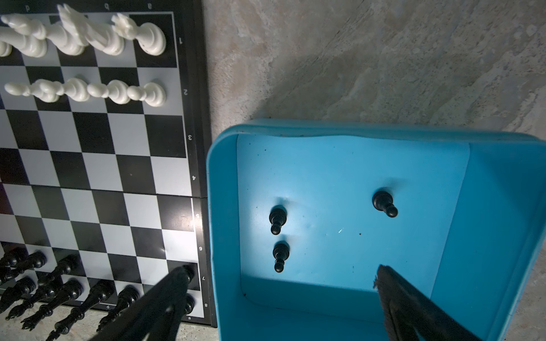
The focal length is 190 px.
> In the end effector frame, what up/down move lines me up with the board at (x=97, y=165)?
14 millimetres up
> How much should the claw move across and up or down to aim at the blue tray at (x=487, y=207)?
143 millimetres to the right / 6 millimetres up
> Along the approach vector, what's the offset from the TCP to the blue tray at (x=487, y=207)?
43 millimetres
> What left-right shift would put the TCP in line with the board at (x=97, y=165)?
157 millimetres to the left
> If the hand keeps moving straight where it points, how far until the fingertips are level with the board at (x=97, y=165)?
90 millimetres
